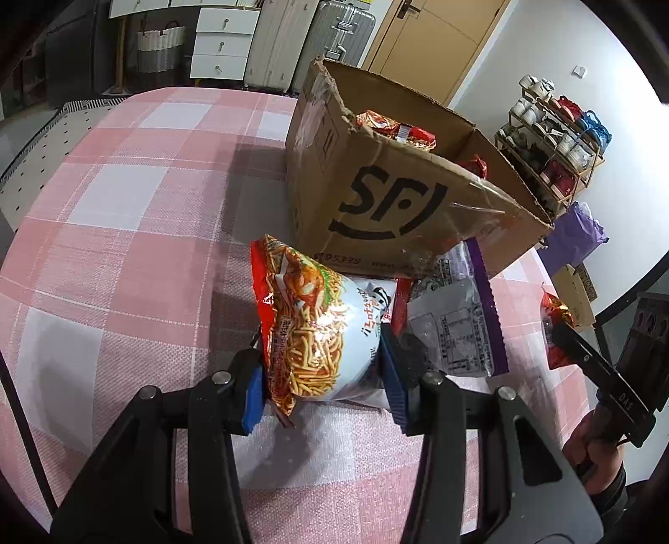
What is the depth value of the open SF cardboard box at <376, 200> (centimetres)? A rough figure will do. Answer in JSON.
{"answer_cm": 15}
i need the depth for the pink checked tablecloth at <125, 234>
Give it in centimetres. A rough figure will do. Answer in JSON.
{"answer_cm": 17}
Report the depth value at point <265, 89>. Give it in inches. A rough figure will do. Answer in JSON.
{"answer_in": 63}
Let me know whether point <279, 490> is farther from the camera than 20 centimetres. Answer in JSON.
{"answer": false}
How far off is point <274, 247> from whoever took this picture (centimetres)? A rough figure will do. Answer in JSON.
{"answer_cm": 11}
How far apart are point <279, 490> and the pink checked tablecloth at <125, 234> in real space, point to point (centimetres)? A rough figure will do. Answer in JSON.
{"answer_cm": 23}
